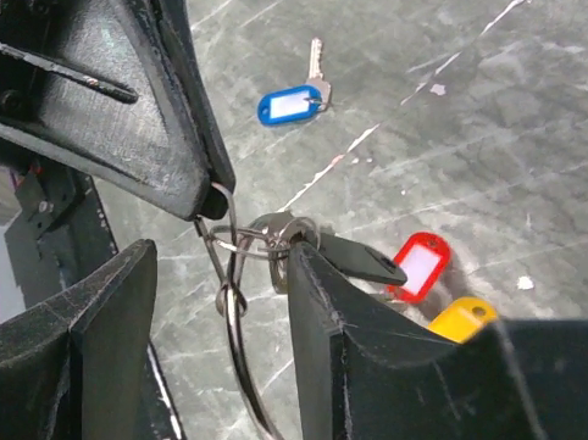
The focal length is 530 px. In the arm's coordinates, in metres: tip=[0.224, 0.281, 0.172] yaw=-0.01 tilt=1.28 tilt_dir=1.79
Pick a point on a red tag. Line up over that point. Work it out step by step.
Red tag: pixel (425, 255)
Spot straight below the gripper: (423, 304)
Offset right in the image ≈ 0.011 m
Offset up in the image ≈ 0.021 m
Image right, in the arm's axes = (cos(yaw), sin(yaw)) = (cos(-0.01), sin(-0.01)) = (1.000, -0.010)
Image up, in the arm's axes = (-sin(yaw), cos(yaw)) = (0.010, 1.000)
Move = offset right · image right + offset up · image up = 0.011 · (1.000, -0.010) + 0.021 · (0.010, 1.000) = (0.011, 0.021) m
New position = tip + move = (0.224, 0.281) + (0.011, 0.021) = (0.235, 0.302) m
Length of the move = √(0.011² + 0.021²) = 0.024 m
Lined up before moving (within 0.02 m)? 0.024 ≥ 0.02, so no
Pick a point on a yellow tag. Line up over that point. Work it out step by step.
Yellow tag: pixel (467, 313)
Spot straight below the gripper: (423, 304)
Offset right in the image ≈ 0.025 m
Offset up in the image ≈ -0.008 m
Image right, in the arm's axes = (cos(yaw), sin(yaw)) = (cos(-0.01), sin(-0.01)) = (1.000, -0.010)
Image up, in the arm's axes = (-sin(yaw), cos(yaw)) = (0.010, 1.000)
Move = offset right · image right + offset up · image up = 0.025 · (1.000, -0.010) + (-0.008) · (0.010, 1.000) = (0.025, -0.008) m
New position = tip + move = (0.224, 0.281) + (0.025, -0.008) = (0.249, 0.273) m
Length of the move = √(0.025² + (-0.008)²) = 0.026 m
Lined up before moving (within 0.02 m)? 0.026 ≥ 0.02, so no
